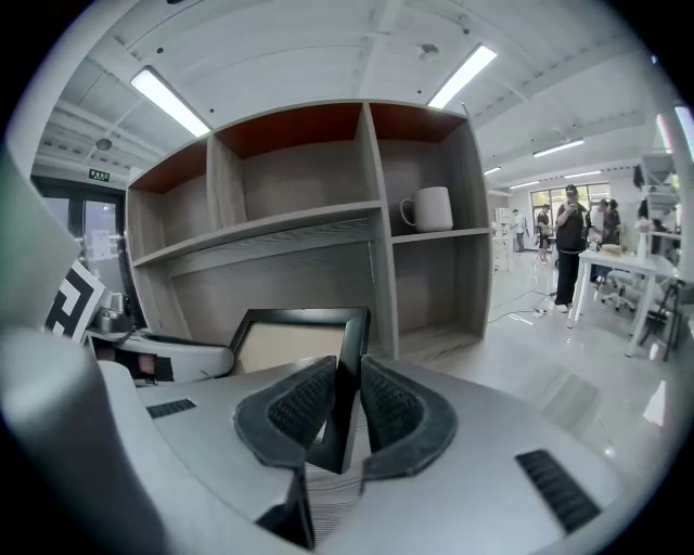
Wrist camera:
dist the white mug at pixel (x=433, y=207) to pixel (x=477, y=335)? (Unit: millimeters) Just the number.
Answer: 353
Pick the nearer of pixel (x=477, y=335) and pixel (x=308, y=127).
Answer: pixel (x=308, y=127)
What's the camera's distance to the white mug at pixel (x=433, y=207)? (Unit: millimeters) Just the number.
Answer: 302
